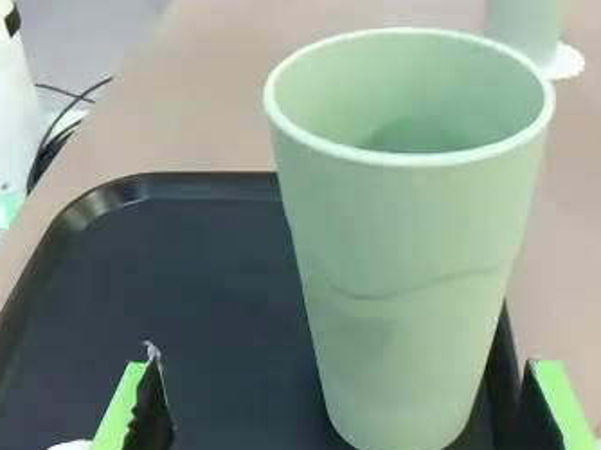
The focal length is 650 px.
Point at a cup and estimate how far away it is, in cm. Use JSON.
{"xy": [414, 247], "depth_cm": 17.4}
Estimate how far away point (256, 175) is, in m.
0.42
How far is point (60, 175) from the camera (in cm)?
45.1
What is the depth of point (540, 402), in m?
0.12
